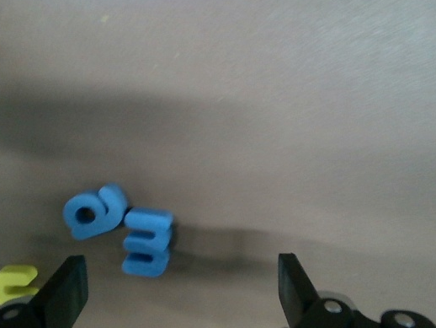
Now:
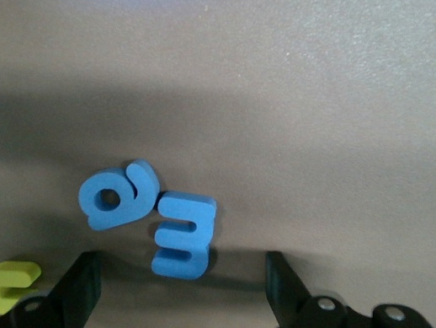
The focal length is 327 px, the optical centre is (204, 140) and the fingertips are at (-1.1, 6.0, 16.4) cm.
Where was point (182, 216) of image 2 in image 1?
[144, 227]
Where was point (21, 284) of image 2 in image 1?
[21, 283]
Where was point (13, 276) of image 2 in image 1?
[14, 277]
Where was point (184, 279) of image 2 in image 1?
[150, 276]
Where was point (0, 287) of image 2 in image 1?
[5, 286]
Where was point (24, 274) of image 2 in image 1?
[24, 275]
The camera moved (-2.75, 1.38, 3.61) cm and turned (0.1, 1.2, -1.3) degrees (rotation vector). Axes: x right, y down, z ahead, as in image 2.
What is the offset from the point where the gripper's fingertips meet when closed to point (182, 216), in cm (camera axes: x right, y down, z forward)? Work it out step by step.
Match in image 1: (144, 227)
Lens distortion: small
Without the rotation = (144, 227) rotated by (-0.1, -1.2, 1.3) degrees = (135, 227)
Parallax in x = 135 - 182 = -47 px
Pixels from centre = 135 - 204 = -69 px
Depth = (focal length × move right - pixels from centre × move ahead) / parallax = (327 × (-2.75) - (-69) × 3.61) / (-47) = (-899.25 - (-249.09)) / (-47) = -650.16 / (-47) = 13.8 cm
Right of the camera = (x - centre x) × depth / focal length = (182 - 204) × 13.8 / 327 = -0.9 cm
Down from the camera = (y - centre y) × depth / focal length = (216 - 140) × 13.8 / 327 = 3.2 cm
From the fingertips = (right, down, depth) - fingertips = (-0.9, 3.2, 13.8) - (-1.1, 6.0, 16.4) = (0.2, -2.8, -2.6) cm
Between the fingers? no
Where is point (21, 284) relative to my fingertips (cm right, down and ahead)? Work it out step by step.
Match in image 1: (21, 283)
Lens distortion: small, but there's too little parallax to triangulate reliably
Depth by eye ≈ 14.6 cm
Right of the camera = (x - centre x) × depth / focal length = (21 - 204) × 14.6 / 327 = -8.2 cm
Down from the camera = (y - centre y) × depth / focal length = (284 - 140) × 14.6 / 327 = 6.4 cm
From the fingertips = (right, down, depth) - fingertips = (-8.2, 6.4, 14.6) - (-1.1, 6.0, 16.4) = (-7.1, 0.4, -1.8) cm
Between the fingers? no
